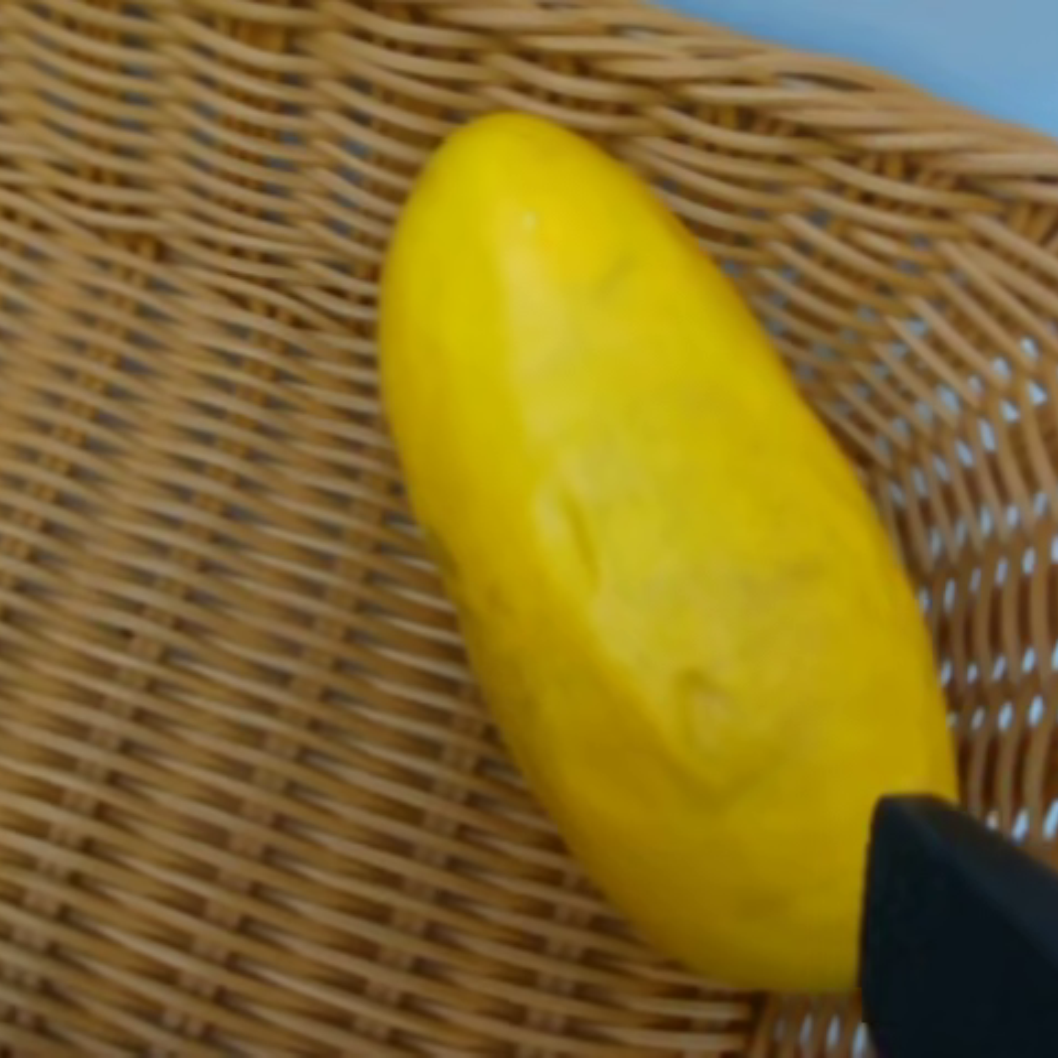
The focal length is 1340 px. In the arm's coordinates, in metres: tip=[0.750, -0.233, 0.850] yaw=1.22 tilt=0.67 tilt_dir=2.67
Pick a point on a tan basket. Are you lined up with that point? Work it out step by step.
Tan basket: at (42, 545)
Spot straight below the gripper: (311, 883)
Offset right in the picture ≈ -0.043 m
Offset up in the picture ≈ 0.051 m
Picture right, in the arm's axes = (cos(yaw), sin(yaw)) = (cos(1.22), sin(1.22)) = (0.344, 0.939)
Picture up, in the arm's axes = (-sin(yaw), cos(yaw)) = (-0.939, 0.344)
Move = offset right × picture right + offset up × picture up = -0.043 × (0.344, 0.939) + 0.051 × (-0.939, 0.344) = (-0.063, -0.023) m
Target = tip + move = (0.750, -0.233) + (-0.063, -0.023) = (0.687, -0.256) m
Distance to move = √((-0.063)² + (-0.023)²) = 0.067 m
Lined up (within 0.02 m)? 0.067 ≥ 0.02, so no
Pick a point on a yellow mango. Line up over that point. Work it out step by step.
Yellow mango: at (699, 649)
Spot straight below the gripper: (311, 883)
Offset right in the picture ≈ 0.040 m
Offset up in the picture ≈ 0.025 m
Picture right, in the arm's axes = (cos(yaw), sin(yaw)) = (cos(1.22), sin(1.22)) = (0.344, 0.939)
Picture up, in the arm's axes = (-sin(yaw), cos(yaw)) = (-0.939, 0.344)
Move = offset right × picture right + offset up × picture up = 0.040 × (0.344, 0.939) + 0.025 × (-0.939, 0.344) = (-0.010, 0.046) m
Target = tip + move = (0.750, -0.233) + (-0.010, 0.046) = (0.740, -0.187) m
Distance to move = √((-0.010)² + 0.046²) = 0.047 m
Lined up before moving (within 0.02 m)? 0.047 ≥ 0.02, so no
